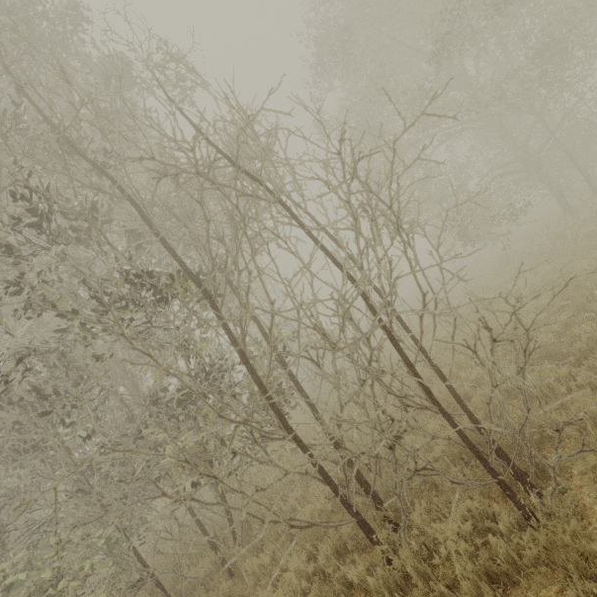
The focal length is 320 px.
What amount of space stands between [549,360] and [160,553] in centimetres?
858

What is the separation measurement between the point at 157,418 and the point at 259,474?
4.13m

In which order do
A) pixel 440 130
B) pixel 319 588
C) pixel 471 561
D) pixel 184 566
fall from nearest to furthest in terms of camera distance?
pixel 471 561 → pixel 319 588 → pixel 184 566 → pixel 440 130

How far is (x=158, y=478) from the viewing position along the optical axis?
6730 millimetres

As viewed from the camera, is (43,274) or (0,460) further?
(0,460)

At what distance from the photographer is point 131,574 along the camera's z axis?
383 inches

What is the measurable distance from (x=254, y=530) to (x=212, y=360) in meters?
3.75

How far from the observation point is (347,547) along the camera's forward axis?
521 cm

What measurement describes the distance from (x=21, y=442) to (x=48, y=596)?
3.04 metres

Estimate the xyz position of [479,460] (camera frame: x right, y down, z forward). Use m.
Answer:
(2.19, 1.95, 3.81)

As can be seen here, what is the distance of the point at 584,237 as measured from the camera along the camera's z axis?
1054cm

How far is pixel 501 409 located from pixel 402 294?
88.6 ft

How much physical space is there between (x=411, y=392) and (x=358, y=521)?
4330 millimetres

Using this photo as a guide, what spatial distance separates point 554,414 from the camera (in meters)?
4.60

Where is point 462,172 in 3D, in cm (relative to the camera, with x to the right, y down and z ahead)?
(937, -722, 1825)

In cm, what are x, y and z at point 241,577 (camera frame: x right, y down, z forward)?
(-117, 574, 642)

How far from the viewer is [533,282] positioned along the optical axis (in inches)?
374

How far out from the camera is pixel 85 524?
10.4ft

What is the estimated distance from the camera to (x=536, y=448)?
4.38 metres

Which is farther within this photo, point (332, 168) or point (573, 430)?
point (332, 168)

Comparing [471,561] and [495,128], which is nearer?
[471,561]

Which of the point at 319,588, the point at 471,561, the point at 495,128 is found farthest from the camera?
the point at 495,128

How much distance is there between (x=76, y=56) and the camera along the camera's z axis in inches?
323
